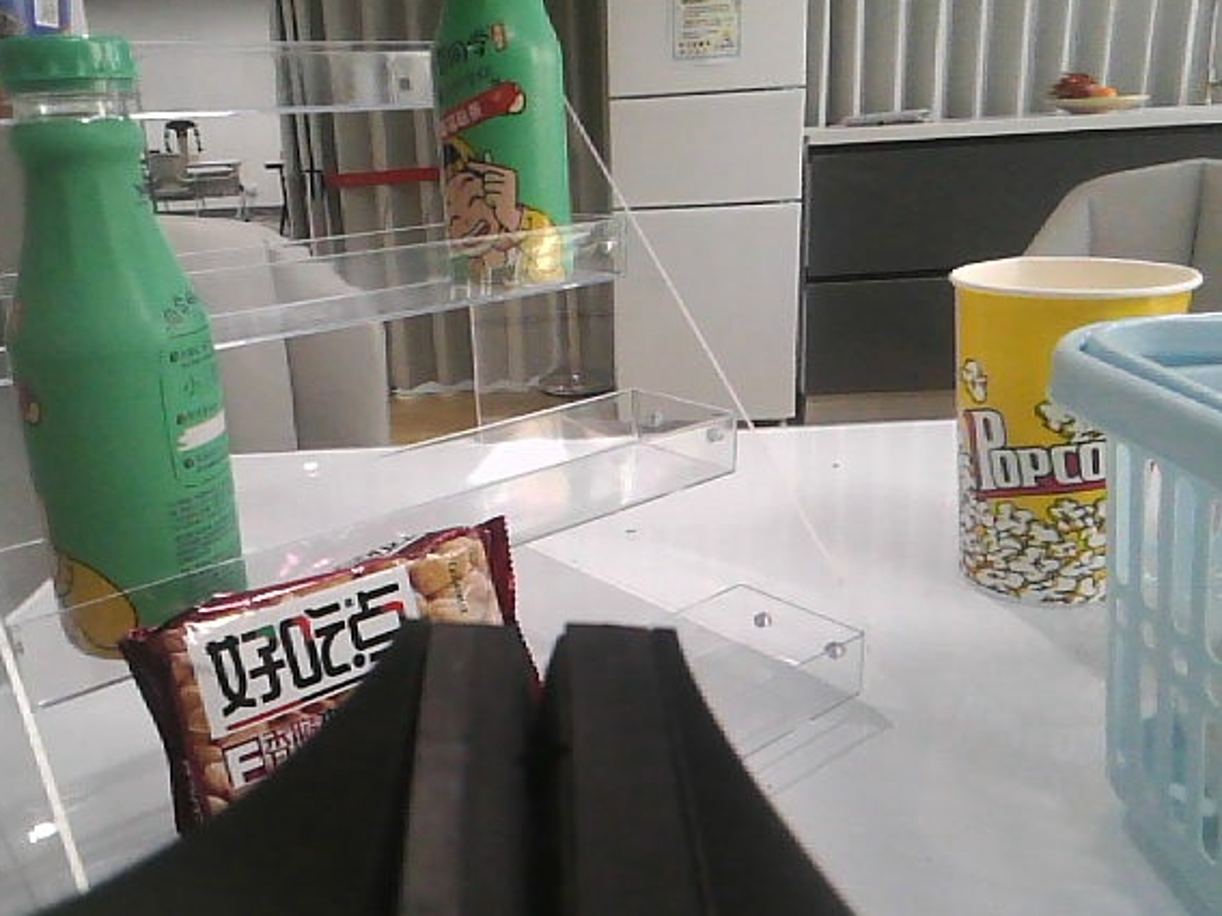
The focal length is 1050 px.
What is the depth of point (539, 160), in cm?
51.6
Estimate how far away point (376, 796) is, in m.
0.08
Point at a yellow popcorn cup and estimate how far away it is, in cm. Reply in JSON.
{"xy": [1029, 458], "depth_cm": 56.0}
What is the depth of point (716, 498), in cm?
77.5
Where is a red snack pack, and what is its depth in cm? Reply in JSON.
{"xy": [244, 673], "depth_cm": 33.9}
